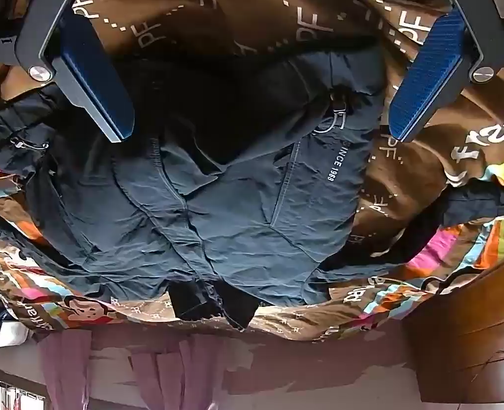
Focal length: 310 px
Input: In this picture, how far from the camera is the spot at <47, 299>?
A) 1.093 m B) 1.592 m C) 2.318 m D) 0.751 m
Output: A
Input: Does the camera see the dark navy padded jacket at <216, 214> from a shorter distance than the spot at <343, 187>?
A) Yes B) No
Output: B
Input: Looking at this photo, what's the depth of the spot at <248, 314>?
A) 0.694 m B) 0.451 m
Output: A
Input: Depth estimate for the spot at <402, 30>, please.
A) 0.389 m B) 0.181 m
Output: B
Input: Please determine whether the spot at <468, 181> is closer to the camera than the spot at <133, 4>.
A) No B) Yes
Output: A
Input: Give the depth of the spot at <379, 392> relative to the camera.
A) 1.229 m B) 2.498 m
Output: A
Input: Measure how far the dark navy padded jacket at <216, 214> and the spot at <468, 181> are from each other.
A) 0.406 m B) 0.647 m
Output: A
